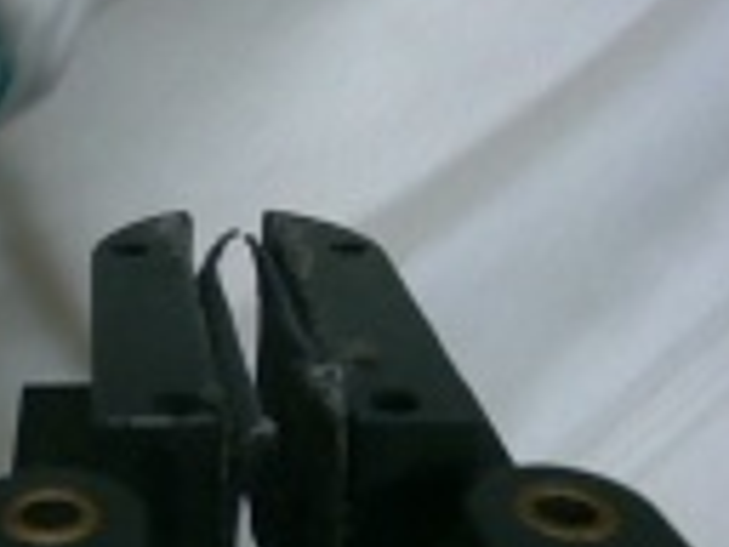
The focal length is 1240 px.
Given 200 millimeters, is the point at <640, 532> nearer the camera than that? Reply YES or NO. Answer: YES
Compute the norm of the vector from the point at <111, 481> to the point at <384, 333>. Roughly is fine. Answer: The distance is about 24 millimeters.
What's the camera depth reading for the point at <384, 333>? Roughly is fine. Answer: Around 86 millimeters.
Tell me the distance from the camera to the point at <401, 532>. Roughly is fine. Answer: It's 76 millimeters away.
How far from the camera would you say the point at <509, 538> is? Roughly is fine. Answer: Somewhere near 69 millimeters.
